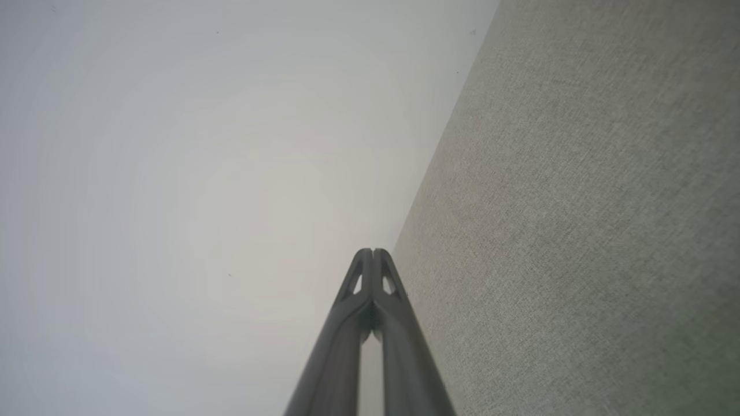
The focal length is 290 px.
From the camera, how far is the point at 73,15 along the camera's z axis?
387 millimetres

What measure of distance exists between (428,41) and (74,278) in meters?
0.834

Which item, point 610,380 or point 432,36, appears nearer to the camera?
point 610,380

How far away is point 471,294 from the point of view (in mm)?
226

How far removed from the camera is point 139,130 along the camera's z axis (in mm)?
483

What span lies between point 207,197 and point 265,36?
307 millimetres

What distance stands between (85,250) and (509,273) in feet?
2.485

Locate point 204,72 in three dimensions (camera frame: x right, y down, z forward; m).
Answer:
(-0.267, -0.222, 0.460)

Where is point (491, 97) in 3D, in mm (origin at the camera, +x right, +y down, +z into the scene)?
(116, -104, 268)

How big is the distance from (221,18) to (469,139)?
44.6cm

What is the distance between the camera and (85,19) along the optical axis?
39.3 cm

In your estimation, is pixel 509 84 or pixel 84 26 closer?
pixel 509 84

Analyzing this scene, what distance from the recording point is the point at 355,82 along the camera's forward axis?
49.3cm

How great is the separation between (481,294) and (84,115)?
640 millimetres

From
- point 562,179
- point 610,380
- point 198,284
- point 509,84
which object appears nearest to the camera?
point 610,380

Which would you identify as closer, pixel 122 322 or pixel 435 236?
pixel 435 236

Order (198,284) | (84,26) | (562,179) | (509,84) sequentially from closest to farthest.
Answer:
(562,179) → (509,84) → (84,26) → (198,284)

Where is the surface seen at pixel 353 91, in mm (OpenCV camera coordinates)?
(-25, -203, 496)

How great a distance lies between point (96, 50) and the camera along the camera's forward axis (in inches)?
16.32

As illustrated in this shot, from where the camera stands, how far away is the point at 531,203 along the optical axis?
7.31 inches

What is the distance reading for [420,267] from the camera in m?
0.333

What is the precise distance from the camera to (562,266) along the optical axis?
15.6 centimetres

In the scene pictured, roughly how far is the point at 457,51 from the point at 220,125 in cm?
43.1
